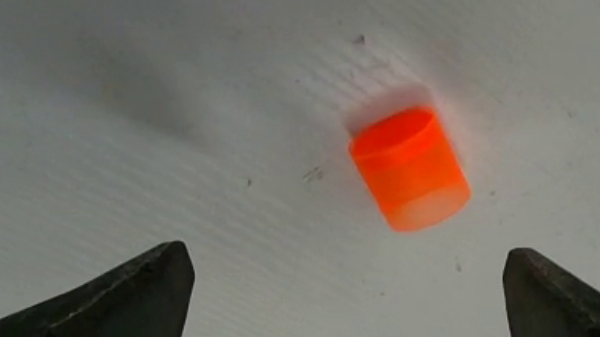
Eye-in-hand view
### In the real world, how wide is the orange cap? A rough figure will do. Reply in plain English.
Close to 3 centimetres.

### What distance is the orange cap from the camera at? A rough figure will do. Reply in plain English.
17 centimetres from the camera.

